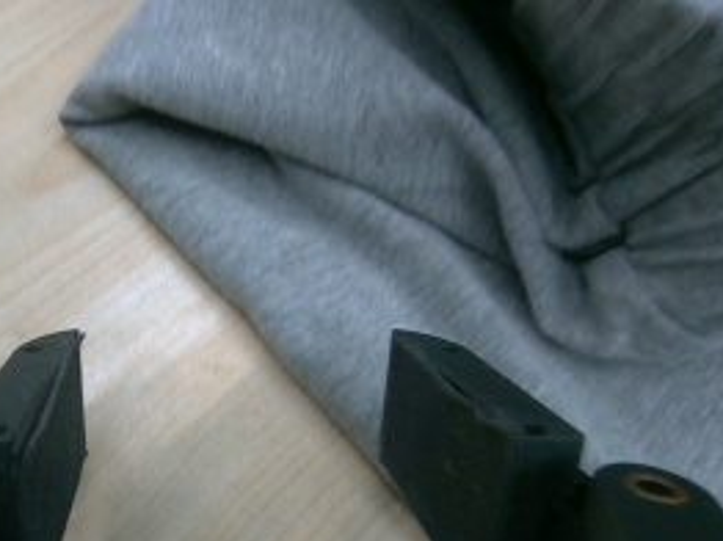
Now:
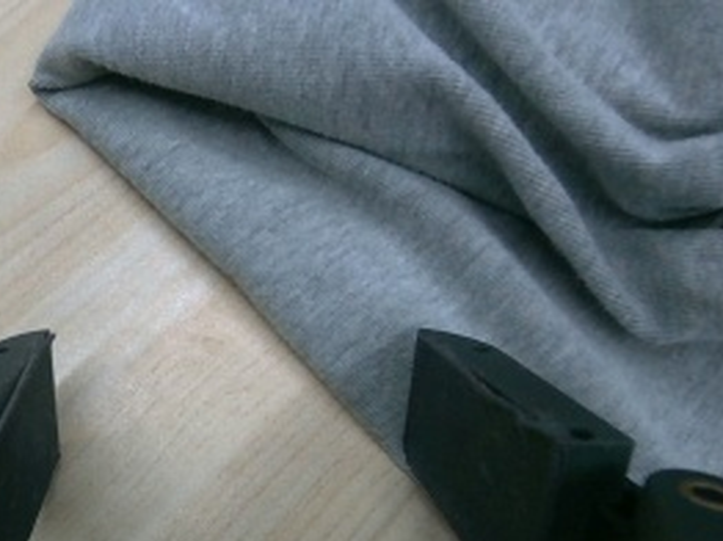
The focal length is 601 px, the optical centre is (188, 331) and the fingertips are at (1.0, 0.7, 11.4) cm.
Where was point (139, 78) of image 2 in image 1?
[170, 114]
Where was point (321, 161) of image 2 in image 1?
[331, 204]
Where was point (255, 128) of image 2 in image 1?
[268, 171]
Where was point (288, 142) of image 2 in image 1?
[300, 184]
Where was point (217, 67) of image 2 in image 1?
[249, 104]
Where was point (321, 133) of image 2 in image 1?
[337, 172]
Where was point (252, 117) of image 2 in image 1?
[268, 158]
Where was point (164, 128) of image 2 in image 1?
[185, 167]
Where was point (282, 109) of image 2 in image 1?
[306, 144]
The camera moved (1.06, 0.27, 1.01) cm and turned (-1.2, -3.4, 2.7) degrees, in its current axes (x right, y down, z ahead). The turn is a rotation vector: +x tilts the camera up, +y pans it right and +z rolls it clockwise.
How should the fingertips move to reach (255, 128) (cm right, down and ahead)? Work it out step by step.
Match in image 1: (268, 171)
Lens distortion: small
Without the rotation = (268, 171) rotated by (1.2, 3.4, -2.7) degrees = (297, 151)
Parallax in x = 297 - 255 = 42 px
Pixels from centre = 297 - 188 = 109 px
Depth = (focal length * move right - pixels from centre * move ahead) / parallax = (601 * 1.06 - 109 * 1.01) / 42 = (637.06 - 110.09) / 42 = 526.97 / 42 = 12.5 cm
Right of the camera = (x - centre x) * depth / focal length = (255 - 188) * 12.5 / 601 = 1.4 cm
Down from the camera = (y - centre y) * depth / focal length = (128 - 331) * 12.5 / 601 = -4.2 cm
From the fingertips = (right, down, depth) - fingertips = (1.4, -4.2, 12.5) - (1.0, 0.7, 11.4) = (0.4, -4.9, 1.1) cm
Is that point where the fingertips would close? no
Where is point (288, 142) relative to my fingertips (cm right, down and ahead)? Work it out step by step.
Match in image 1: (300, 184)
Lens distortion: small
Without the rotation = (300, 184) rotated by (1.2, 3.4, -2.7) degrees = (331, 163)
Parallax in x = 331 - 288 = 43 px
Pixels from centre = 331 - 188 = 143 px
Depth = (focal length * move right - pixels from centre * move ahead) / parallax = (601 * 1.06 - 143 * 1.01) / 43 = (637.06 - 144.43) / 43 = 492.63 / 43 = 11.5 cm
Right of the camera = (x - centre x) * depth / focal length = (288 - 188) * 11.5 / 601 = 1.9 cm
Down from the camera = (y - centre y) * depth / focal length = (142 - 331) * 11.5 / 601 = -3.6 cm
From the fingertips = (right, down, depth) - fingertips = (1.9, -3.6, 11.5) - (1.0, 0.7, 11.4) = (0.9, -4.3, 0.1) cm
Is that point where the fingertips would close? no
